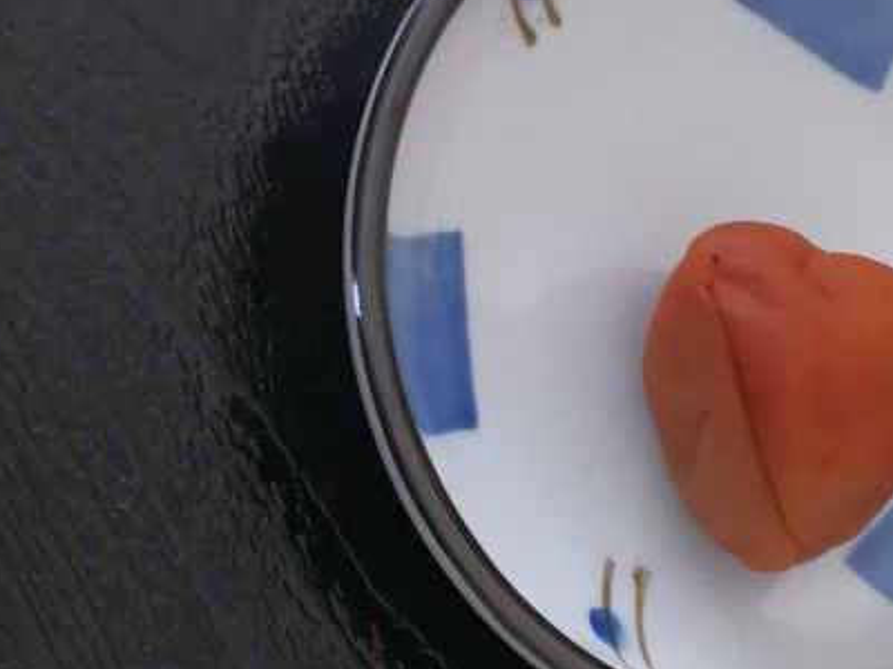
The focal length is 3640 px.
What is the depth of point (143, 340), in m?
0.358
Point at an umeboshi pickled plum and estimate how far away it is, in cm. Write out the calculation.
Pixel: (791, 391)
Opposite edges: (773, 226), (813, 558)
Apparent size = sqrt((813 - 773)^2 + (558 - 226)^2) = 334 px
Actual size ≈ 3.4 cm
Depth = focal length * actual size / apparent size = 3640 * 3.4 / 334 = 37.1 cm
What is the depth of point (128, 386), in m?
0.357
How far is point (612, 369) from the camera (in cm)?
37.9
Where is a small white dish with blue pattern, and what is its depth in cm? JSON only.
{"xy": [677, 137], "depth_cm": 38.9}
